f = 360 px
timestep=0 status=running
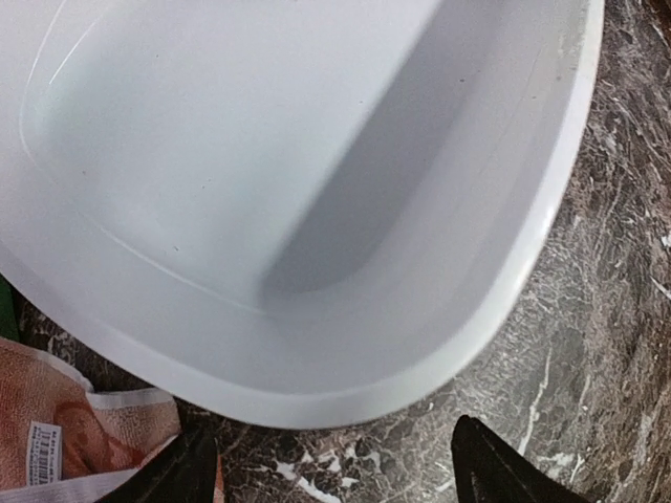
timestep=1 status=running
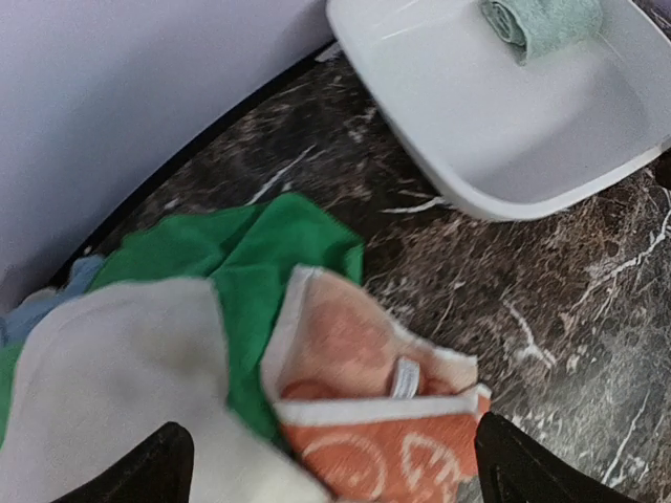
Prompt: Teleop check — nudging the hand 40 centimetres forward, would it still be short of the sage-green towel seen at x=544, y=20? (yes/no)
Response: No.

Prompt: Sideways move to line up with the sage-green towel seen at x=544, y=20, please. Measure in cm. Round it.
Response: right: 23

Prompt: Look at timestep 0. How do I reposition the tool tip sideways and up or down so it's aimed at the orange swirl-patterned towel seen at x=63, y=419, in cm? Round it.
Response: left: 12 / down: 3

